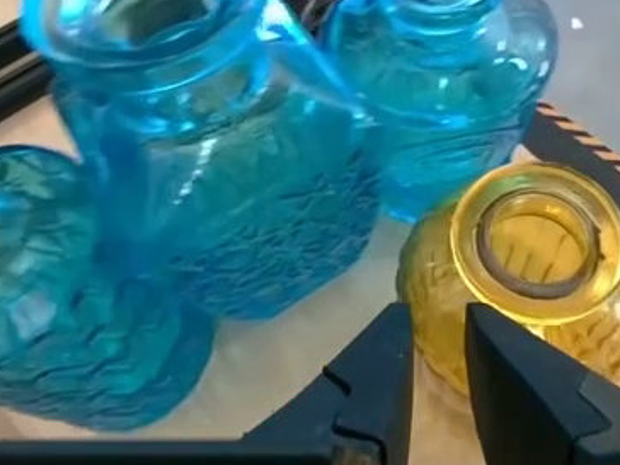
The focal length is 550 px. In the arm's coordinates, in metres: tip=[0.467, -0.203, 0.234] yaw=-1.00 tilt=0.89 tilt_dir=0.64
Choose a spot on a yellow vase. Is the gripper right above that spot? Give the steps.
Yellow vase: at (525, 247)
Going straight down, the gripper lands at: (444, 416)
Offset right in the image: about 0.020 m
Offset up in the image: about 0.025 m
Image right, in the arm's axes = (cos(yaw), sin(yaw)) = (cos(-1.00), sin(-1.00)) = (0.540, -0.841)
Image up, in the arm's axes = (-sin(yaw), cos(yaw)) = (0.841, 0.540)
Move = offset right * image right + offset up * image up = 0.020 * (0.540, -0.841) + 0.025 * (0.841, 0.540) = (0.032, -0.003) m
Target = tip + move = (0.467, -0.203) + (0.032, -0.003) = (0.499, -0.206) m
Distance to move = sqrt(0.032^2 + (-0.003)^2) = 0.032 m
Lined up (within 0.02 m)? 0.032 >= 0.02, so no
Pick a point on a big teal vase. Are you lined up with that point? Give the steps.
Big teal vase: at (210, 109)
Going straight down, the gripper lands at: (444, 416)
Offset right in the image: about -0.048 m
Offset up in the image: about 0.040 m
Image right, in the arm's axes = (cos(yaw), sin(yaw)) = (cos(-1.00), sin(-1.00)) = (0.540, -0.841)
Image up, in the arm's axes = (-sin(yaw), cos(yaw)) = (0.841, 0.540)
Move = offset right * image right + offset up * image up = -0.048 * (0.540, -0.841) + 0.040 * (0.841, 0.540) = (0.008, 0.062) m
Target = tip + move = (0.467, -0.203) + (0.008, 0.062) = (0.475, -0.141) m
Distance to move = sqrt(0.008^2 + 0.062^2) = 0.063 m
Lined up (within 0.02 m)? 0.063 >= 0.02, so no
